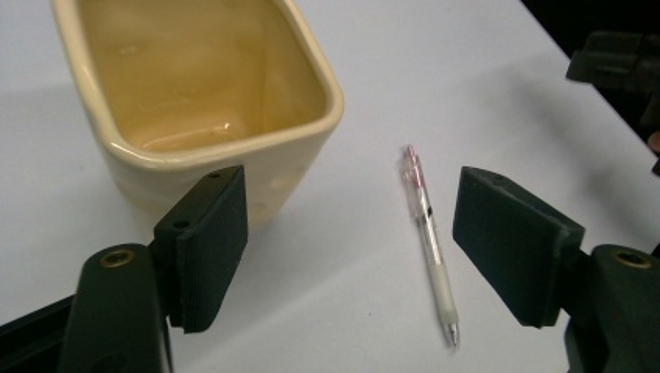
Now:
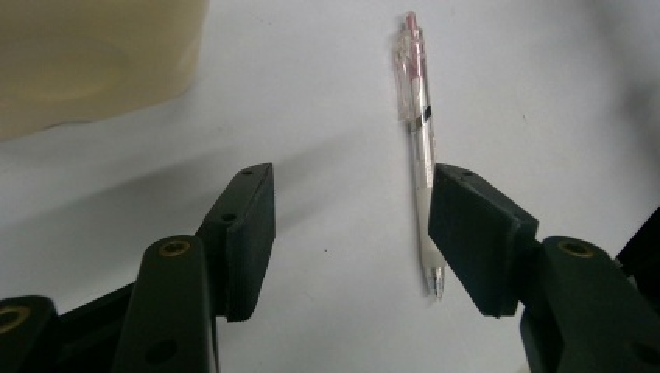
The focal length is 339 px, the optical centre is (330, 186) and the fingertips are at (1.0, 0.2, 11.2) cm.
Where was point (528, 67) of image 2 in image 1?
[501, 169]
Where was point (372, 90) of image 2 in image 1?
[389, 200]
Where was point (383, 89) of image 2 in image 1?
[396, 197]
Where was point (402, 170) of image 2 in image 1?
[417, 252]
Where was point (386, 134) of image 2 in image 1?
[403, 228]
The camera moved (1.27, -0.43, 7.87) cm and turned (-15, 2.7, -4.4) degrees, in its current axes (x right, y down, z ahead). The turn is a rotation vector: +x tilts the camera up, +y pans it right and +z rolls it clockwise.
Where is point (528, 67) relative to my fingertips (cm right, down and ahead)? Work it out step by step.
Match in image 1: (501, 169)
Lens distortion: small
Corrected for the turn = (501, 169) rotated by (15, -2.7, 4.4) degrees = (492, 91)
Disparity in x = 492 − 528 = -36 px
Pixels from centre = 492 − 330 = 162 px
Depth = (focal length × move right − pixels from centre × move ahead) / disparity = (339 × 1.27 − 162 × 7.87) / (-36) = (430.53 − 1274.94) / (-36) = -844.41 / (-36) = 23.5 cm
Right of the camera ≈ 13.9 cm
Down from the camera ≈ -8.4 cm
From the fingertips = (right, down, depth) − fingertips = (13.9, -8.4, 23.5) − (1.0, 0.2, 11.2) = (12.9, -8.6, 12.3) cm
If I closed now, would that point be between the fingertips? no
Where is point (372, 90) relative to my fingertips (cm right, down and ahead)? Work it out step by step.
Match in image 1: (389, 200)
Lens distortion: small
Corrected for the turn = (389, 200) rotated by (15, -2.7, 4.4) degrees = (376, 114)
Disparity in y = 114 − 90 = 24 px
Pixels from centre = 114 − 186 = -72 px
Depth = (focal length × move down − pixels from centre × move ahead) / disparity = (339 × (-0.43) − (-72) × 7.87) / 24 = (-145.77 − (-566.64)) / 24 = 420.87 / 24 = 17.5 cm
Right of the camera = (x − centre x) × depth / focal length = (372 − 330) × 17.5 / 339 = 2.2 cm
Down from the camera = (y − centre y) × depth / focal length = (90 − 186) × 17.5 / 339 = -5.0 cm
From the fingertips = (right, down, depth) − fingertips = (2.2, -5.0, 17.5) − (1.0, 0.2, 11.2) = (1.2, -5.2, 6.3) cm
If I closed now, would that point be between the fingertips? no
